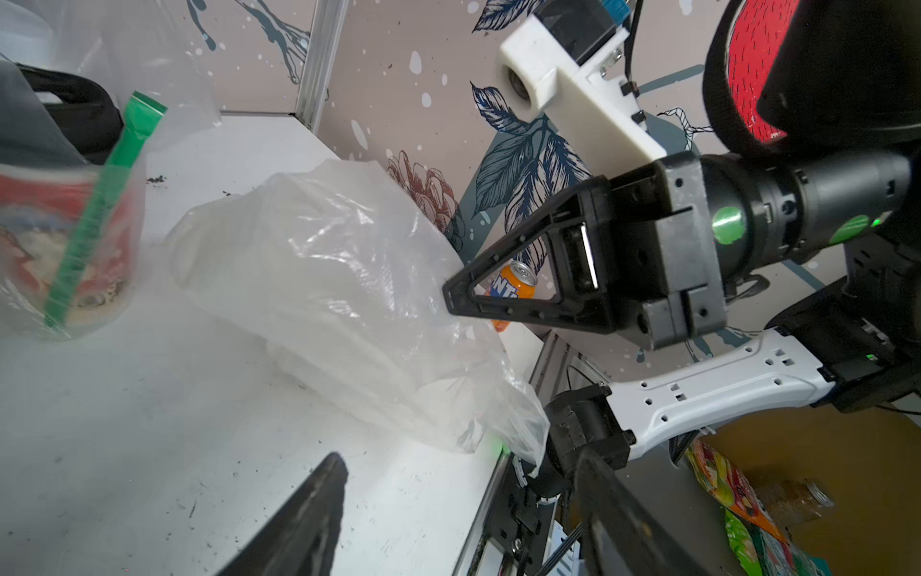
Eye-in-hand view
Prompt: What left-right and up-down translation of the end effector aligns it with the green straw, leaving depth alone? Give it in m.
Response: 0.182m left, 0.086m up

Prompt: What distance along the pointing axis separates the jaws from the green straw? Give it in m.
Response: about 0.147m

